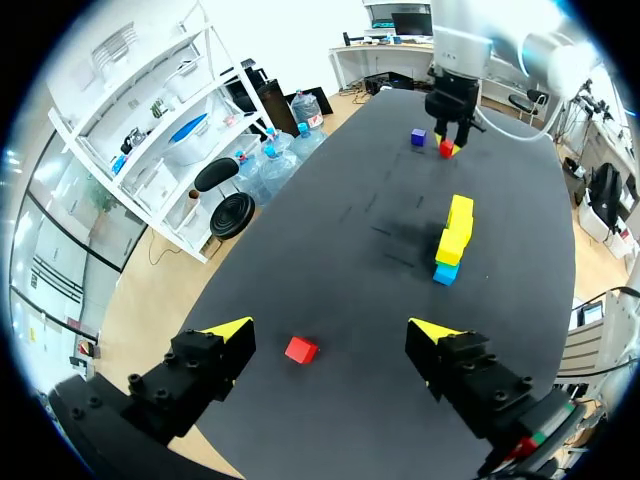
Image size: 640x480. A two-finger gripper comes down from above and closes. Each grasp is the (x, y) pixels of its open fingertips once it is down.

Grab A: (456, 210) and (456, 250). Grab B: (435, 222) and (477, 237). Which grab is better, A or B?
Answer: B

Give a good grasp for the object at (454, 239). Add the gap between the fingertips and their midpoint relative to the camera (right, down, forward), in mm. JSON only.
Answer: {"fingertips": [[438, 230], [472, 243]], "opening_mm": 53, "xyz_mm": [171, -10, 248]}

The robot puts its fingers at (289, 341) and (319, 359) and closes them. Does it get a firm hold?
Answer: Yes

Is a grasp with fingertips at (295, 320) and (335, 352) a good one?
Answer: No

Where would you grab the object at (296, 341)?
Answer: [[295, 362], [312, 338]]

